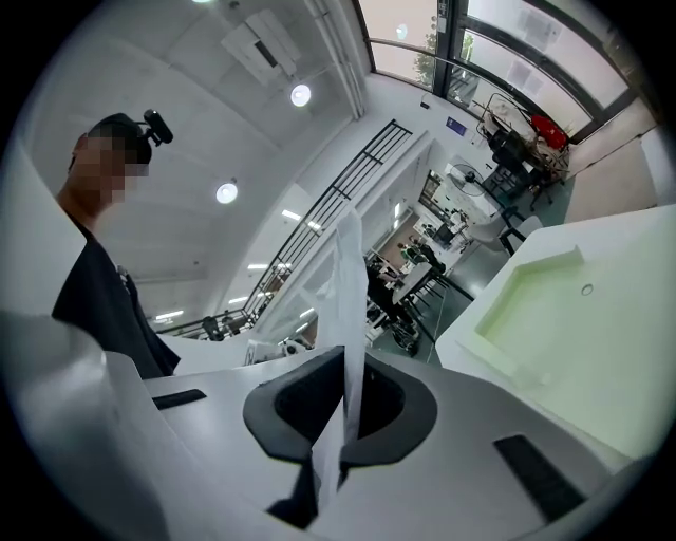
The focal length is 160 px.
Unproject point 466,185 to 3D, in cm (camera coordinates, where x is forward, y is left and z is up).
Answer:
(304.6, -291.5, 205.2)

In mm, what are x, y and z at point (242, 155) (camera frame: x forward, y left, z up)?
(3338, 2776, 3100)

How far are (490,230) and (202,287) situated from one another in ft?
25.768

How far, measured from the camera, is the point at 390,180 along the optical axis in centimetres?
344.1

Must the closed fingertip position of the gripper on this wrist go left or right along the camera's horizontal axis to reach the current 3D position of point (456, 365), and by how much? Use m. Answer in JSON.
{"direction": "right", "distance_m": 0.319}

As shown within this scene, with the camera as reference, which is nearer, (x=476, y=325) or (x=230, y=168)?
(x=476, y=325)

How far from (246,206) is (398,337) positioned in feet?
17.166

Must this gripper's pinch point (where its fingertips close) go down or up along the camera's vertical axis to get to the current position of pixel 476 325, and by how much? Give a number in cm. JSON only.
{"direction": "down", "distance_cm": 9.3}

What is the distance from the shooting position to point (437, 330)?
1.888 m

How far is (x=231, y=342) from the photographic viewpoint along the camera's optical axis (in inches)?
99.87

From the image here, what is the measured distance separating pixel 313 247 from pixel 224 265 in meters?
3.781

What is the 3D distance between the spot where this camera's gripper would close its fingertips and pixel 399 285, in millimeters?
2340

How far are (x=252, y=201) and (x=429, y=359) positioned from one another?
5.625m

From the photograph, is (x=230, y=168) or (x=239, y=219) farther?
(x=239, y=219)

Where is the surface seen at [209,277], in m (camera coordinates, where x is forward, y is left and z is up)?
(4.937, 5.063, -0.256)

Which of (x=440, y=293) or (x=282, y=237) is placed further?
(x=282, y=237)

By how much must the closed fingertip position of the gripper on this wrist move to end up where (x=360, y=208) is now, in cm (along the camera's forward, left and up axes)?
(358.6, -37.9, 153.9)

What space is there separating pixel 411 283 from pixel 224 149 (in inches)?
203.85

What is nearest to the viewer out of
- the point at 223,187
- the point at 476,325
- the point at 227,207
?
the point at 476,325

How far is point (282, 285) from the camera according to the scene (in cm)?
426.0

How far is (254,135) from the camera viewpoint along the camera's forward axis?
3164 mm

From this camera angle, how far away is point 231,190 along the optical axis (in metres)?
3.067

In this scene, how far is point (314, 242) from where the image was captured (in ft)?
13.386

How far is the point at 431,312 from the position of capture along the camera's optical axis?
2.486 metres

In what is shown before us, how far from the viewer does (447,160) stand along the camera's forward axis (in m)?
3.334

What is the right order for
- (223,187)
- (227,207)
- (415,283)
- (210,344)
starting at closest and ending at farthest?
1. (415,283)
2. (210,344)
3. (223,187)
4. (227,207)

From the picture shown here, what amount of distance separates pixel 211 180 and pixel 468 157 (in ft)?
21.059
